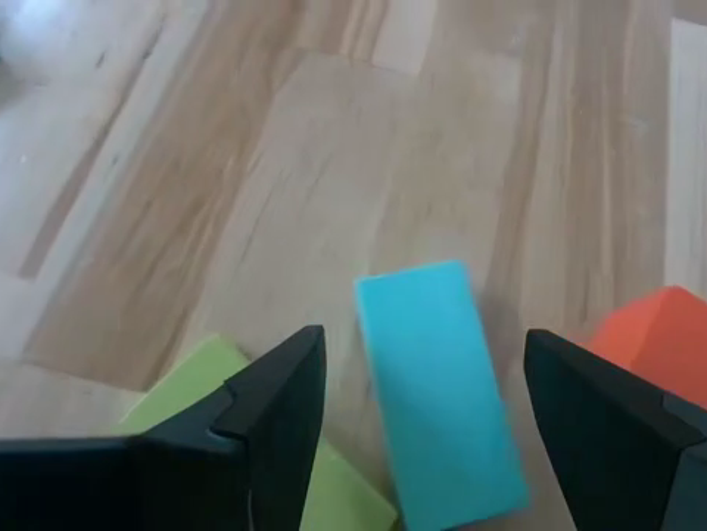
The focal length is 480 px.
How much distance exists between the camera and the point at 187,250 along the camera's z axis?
14.2 centimetres

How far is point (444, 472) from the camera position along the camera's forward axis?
106mm

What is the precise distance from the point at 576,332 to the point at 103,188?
0.146 metres

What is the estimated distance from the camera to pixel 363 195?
0.148m

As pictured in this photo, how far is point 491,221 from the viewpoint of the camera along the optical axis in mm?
145

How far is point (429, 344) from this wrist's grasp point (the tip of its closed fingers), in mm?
8

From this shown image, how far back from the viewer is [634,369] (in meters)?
0.099

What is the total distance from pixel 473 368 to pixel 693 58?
0.500 feet

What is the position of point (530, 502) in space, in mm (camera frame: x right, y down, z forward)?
(46, 61, 118)

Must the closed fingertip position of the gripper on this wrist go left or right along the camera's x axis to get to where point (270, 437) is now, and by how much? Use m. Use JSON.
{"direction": "left", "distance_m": 0.032}

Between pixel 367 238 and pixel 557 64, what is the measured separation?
0.097 m

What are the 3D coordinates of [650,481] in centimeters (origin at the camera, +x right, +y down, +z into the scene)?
(4.0, 2.9, 6.0)

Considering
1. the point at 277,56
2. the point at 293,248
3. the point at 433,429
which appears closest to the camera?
the point at 433,429

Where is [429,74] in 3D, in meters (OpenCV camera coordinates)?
(0.026, -0.066, 0.164)

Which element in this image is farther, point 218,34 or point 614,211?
point 218,34

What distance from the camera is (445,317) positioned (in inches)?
4.66

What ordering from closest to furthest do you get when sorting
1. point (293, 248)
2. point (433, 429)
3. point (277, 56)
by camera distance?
point (433, 429), point (293, 248), point (277, 56)

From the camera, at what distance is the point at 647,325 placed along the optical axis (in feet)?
0.341

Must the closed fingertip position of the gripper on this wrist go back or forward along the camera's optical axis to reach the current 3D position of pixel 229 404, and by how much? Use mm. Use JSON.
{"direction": "back", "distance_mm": 37}

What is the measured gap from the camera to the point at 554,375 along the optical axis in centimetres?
8.7

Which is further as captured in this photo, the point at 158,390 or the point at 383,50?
the point at 383,50

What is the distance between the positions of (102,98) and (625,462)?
0.566 feet

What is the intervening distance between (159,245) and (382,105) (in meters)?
0.082

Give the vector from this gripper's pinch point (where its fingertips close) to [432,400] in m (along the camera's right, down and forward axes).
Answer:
(-0.001, 0.012, 0.003)

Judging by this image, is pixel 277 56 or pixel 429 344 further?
pixel 277 56

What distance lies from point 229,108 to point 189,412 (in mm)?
115

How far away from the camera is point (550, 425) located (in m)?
0.089
